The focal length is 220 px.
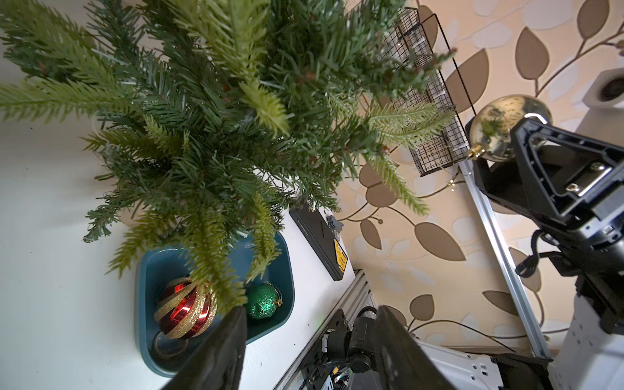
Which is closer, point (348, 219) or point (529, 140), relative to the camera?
point (529, 140)

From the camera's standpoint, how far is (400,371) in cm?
6.7

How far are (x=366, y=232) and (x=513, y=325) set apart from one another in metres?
0.447

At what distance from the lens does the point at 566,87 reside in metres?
0.474

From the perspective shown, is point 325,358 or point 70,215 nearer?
point 70,215

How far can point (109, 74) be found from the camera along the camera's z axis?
149 millimetres

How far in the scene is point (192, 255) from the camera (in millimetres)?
128

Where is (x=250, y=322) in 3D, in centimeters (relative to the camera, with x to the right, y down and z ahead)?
(-10.5, 20.6, 37.4)

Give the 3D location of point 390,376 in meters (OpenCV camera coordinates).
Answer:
(0.028, 0.061, 0.077)

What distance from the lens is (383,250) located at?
749 mm

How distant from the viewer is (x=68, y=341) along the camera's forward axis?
232 millimetres

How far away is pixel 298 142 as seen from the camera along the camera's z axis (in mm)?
133

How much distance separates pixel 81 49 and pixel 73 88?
24mm

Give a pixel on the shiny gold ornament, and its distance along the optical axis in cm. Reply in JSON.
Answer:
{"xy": [500, 124], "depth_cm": 20.5}

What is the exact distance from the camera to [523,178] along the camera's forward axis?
196 mm

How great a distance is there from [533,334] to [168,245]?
0.829 metres

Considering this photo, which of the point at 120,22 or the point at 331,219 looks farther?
the point at 331,219

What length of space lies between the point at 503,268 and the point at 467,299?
0.140 metres
